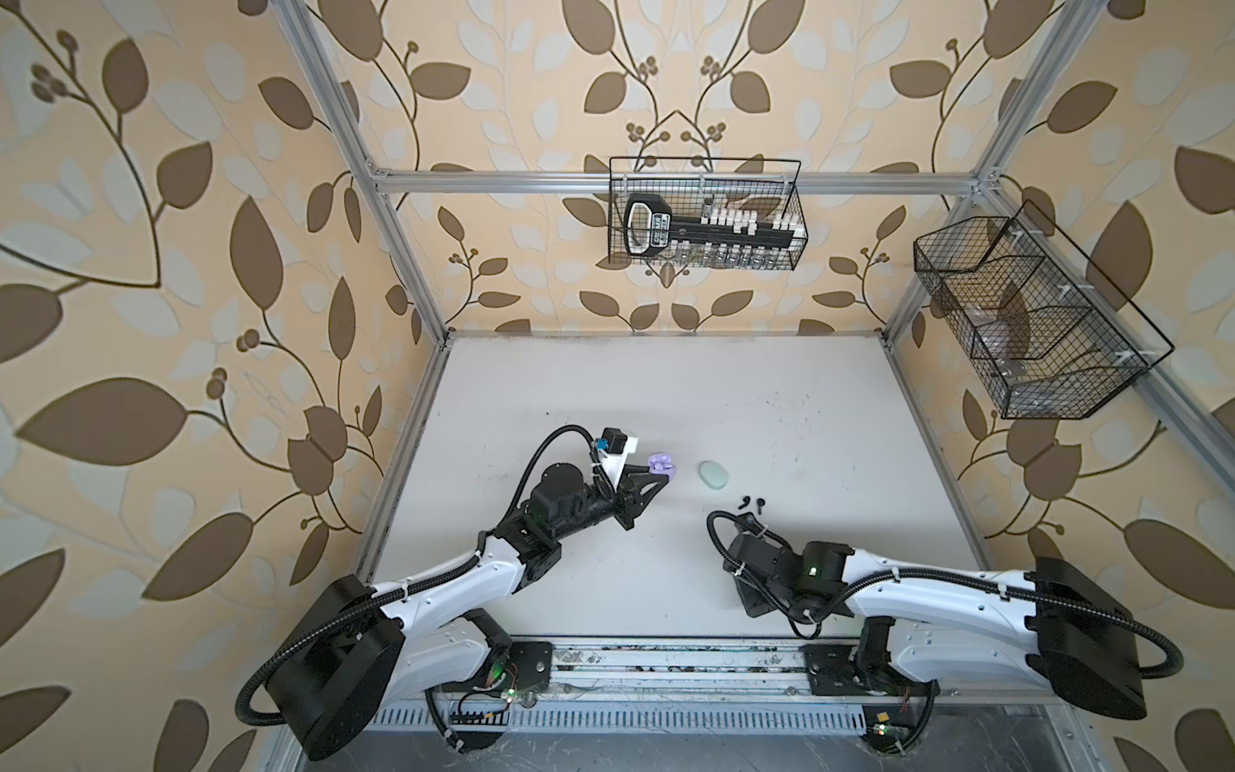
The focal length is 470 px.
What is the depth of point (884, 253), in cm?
107.8
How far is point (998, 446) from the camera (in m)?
0.902
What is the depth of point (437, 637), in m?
0.581
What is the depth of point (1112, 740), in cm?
68.0
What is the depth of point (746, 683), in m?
0.738
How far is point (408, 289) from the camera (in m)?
1.123
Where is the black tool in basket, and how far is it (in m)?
(651, 226), 0.848 m
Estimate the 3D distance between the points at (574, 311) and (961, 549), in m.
0.960
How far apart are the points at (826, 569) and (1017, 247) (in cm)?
66.8
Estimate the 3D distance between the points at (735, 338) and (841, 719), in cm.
80.2
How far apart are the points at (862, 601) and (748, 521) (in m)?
0.236
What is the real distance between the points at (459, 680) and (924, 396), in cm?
113.5
